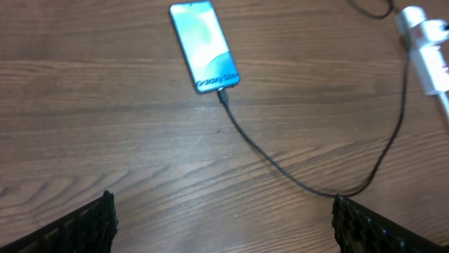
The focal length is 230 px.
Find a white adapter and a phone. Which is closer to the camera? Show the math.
White adapter: at (424, 32), depth: about 47.1 cm
Phone: at (214, 72), depth: about 36.2 cm
Compare the depths: 36.2 < 47.1
Closer to the camera: phone
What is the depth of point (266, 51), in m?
0.410
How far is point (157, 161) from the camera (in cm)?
31.5
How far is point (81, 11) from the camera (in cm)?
33.8
